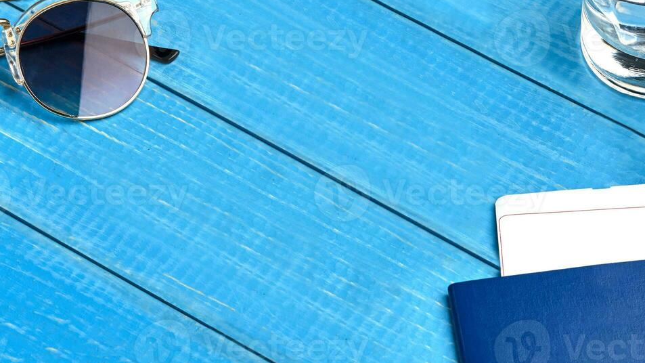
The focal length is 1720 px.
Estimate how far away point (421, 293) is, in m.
0.622
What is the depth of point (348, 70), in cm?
66.1
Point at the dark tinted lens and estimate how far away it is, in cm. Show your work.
Pixel: (84, 58)
Edge pixels: (19, 53), (147, 63)
Size in the image = sqrt((147 - 19)^2 + (63 - 53)^2) = 128 px
Physical size ≈ 4.9 cm
Distance from the camera = focal length * physical size / size in the image = 1720 * 4.9 / 128 = 65.8 cm
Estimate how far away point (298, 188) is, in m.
0.639
